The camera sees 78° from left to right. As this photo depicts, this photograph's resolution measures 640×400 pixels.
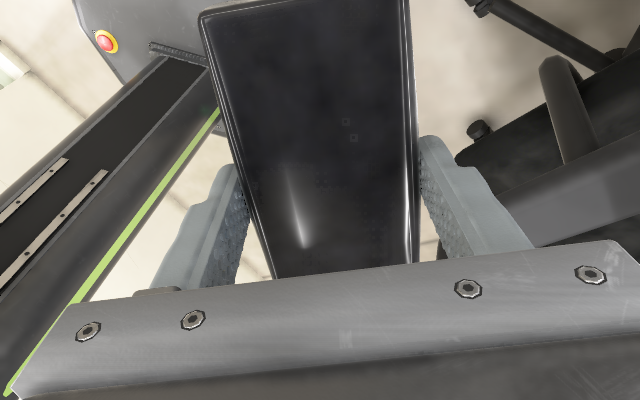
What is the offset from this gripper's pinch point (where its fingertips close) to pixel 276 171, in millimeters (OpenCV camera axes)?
(-20, 2, -22)

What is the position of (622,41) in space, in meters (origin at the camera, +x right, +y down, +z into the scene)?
(0.626, -0.328, 0.812)

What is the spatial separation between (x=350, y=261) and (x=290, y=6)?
9.9 centimetres

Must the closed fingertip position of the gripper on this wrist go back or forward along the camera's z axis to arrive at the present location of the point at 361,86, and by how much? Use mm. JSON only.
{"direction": "back", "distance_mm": 37}

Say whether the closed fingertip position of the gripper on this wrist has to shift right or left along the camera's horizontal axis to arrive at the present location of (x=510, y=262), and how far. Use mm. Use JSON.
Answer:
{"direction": "right", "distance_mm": 31}

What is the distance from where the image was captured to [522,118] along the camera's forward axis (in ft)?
1.68

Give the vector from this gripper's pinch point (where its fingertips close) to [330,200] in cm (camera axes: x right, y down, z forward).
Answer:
(0.0, 1.2, -1.6)

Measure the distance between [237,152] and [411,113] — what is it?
0.06m

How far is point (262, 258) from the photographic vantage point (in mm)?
1728

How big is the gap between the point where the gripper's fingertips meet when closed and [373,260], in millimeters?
42

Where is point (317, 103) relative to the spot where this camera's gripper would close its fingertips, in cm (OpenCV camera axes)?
(-0.5, -2.0, -3.5)

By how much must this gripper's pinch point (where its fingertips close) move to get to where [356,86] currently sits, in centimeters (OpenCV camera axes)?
(0.7, -2.4, -3.7)

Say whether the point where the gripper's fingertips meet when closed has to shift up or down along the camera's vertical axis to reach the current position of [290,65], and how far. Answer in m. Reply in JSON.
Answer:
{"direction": "up", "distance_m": 0.030}

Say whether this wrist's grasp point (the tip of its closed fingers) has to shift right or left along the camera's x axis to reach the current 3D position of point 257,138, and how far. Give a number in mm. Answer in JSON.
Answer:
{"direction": "left", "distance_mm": 26}

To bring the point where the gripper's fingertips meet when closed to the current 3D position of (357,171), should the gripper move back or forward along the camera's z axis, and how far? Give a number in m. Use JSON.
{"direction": "back", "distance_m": 0.022}

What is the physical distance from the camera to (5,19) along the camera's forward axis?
45.09 inches

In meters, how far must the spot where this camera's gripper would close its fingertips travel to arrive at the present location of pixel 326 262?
0.04

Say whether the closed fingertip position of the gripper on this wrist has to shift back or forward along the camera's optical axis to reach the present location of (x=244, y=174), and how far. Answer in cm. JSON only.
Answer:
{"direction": "back", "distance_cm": 2.2}

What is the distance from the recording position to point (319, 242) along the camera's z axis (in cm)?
15.9

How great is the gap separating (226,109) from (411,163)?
0.219ft
